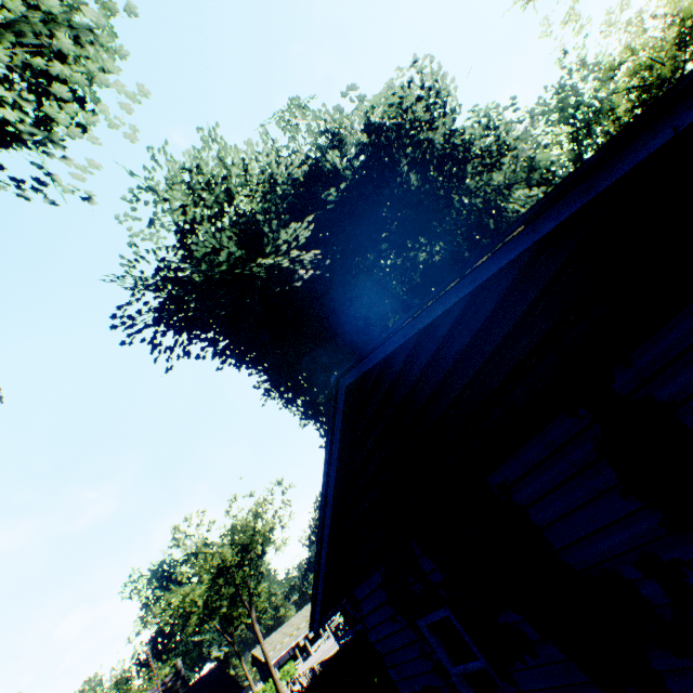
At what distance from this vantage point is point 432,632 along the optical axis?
569cm

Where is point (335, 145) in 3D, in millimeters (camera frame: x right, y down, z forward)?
(-584, -10317, 17797)

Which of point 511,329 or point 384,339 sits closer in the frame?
point 511,329

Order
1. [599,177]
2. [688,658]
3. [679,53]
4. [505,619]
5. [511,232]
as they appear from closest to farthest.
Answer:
[599,177] → [511,232] → [688,658] → [505,619] → [679,53]

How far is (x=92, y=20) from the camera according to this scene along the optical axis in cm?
705

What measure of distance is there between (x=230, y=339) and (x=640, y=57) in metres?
34.0

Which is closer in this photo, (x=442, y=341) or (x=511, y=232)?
(x=511, y=232)

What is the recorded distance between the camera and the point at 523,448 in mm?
3691

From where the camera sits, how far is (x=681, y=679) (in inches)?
120

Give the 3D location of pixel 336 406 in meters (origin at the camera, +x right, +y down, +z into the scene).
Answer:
(-0.15, 0.91, 5.22)

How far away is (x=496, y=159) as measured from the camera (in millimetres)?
14906

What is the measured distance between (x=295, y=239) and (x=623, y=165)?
1513 cm

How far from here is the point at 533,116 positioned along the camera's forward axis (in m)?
14.8

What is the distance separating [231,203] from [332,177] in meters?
5.44

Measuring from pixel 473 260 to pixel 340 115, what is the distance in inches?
753

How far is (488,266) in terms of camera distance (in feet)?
9.87

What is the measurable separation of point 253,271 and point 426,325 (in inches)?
424

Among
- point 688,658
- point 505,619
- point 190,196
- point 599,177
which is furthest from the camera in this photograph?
point 190,196

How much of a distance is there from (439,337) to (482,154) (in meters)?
13.7

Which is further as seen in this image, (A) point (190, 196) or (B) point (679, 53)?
(B) point (679, 53)

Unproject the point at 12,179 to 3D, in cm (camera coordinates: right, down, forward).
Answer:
(-643, -322, 667)

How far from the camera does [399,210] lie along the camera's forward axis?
1633 centimetres

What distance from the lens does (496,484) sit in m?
4.04
